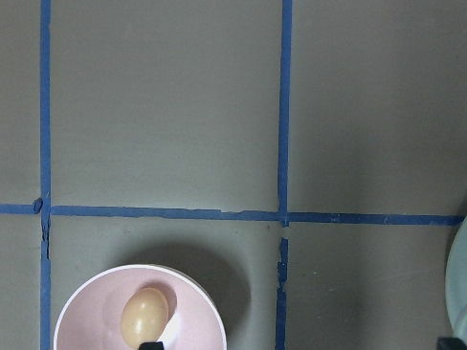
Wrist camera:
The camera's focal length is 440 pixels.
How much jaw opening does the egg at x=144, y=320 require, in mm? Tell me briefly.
Width-wise, the egg at x=144, y=320 comes in at 43 millimetres.
